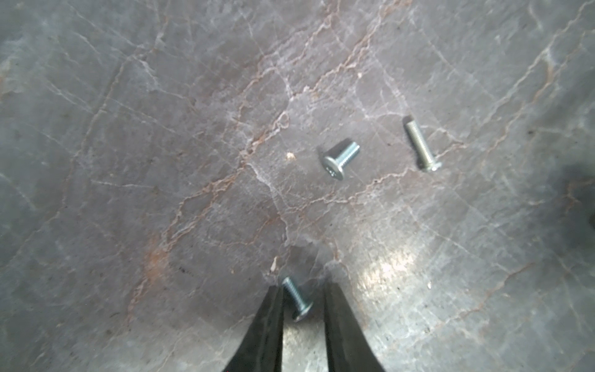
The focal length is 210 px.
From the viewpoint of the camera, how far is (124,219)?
95 mm

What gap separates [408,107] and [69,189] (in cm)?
15.6

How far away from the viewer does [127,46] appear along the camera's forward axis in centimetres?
9.0

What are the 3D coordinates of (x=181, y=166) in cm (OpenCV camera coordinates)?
(-5.4, -0.6, 9.3)

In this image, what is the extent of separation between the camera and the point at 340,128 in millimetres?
93

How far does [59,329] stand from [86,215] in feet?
0.17

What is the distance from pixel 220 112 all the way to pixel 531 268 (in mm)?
158

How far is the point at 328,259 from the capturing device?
0.10 meters

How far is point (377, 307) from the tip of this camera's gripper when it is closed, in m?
0.04

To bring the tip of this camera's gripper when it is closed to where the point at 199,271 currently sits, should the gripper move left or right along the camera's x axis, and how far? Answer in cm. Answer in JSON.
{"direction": "left", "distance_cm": 4.7}

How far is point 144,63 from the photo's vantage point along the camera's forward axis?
0.09 metres

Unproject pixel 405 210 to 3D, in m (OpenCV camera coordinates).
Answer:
(0.048, 0.013, 0.095)

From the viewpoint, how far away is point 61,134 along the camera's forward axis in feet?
0.30

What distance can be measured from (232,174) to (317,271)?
57 mm

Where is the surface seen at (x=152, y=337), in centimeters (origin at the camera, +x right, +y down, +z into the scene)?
(-7.0, 6.9, 9.8)

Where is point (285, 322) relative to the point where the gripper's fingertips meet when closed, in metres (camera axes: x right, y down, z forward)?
(-0.007, 0.012, 0.002)

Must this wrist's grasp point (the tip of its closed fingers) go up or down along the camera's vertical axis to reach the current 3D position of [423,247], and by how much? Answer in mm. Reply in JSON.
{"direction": "up", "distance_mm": 21}

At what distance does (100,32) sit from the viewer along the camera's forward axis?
0.09 meters

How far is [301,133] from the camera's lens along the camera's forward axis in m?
0.09

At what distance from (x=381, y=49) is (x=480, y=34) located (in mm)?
44

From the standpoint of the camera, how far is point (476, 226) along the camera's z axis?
95 mm

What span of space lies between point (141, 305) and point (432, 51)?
170 mm
